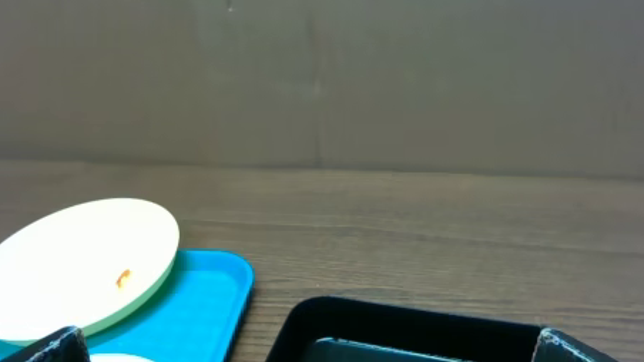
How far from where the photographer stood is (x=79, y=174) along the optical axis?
700mm

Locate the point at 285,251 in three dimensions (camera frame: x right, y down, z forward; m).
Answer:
(-0.037, 0.072, 0.472)

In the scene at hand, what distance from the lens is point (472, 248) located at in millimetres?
461

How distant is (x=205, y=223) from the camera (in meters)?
0.539

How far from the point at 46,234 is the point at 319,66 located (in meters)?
0.370

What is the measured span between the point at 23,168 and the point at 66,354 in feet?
2.579

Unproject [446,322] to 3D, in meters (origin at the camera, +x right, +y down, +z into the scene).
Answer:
(0.086, 0.098, 0.321)

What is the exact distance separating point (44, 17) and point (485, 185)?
0.651 metres

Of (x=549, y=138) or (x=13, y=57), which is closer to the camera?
(x=549, y=138)

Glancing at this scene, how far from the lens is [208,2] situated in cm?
58.7

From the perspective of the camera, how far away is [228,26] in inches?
23.47

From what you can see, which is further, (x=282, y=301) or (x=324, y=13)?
(x=324, y=13)

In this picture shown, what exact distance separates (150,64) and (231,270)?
0.364 metres

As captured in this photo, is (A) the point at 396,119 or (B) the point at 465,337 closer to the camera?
(B) the point at 465,337

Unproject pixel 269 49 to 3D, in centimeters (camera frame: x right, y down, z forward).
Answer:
(-6.8, -17.1, 60.0)

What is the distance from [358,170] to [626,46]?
0.342 metres

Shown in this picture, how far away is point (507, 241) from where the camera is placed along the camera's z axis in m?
0.468

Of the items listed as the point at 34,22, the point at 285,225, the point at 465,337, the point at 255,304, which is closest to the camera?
the point at 465,337

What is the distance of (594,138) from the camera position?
0.568m

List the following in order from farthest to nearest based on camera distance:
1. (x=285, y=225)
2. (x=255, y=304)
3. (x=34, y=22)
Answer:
(x=34, y=22) → (x=285, y=225) → (x=255, y=304)

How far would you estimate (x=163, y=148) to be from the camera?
2.319 feet

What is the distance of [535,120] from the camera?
57.3cm

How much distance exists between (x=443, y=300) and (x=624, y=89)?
34.9cm
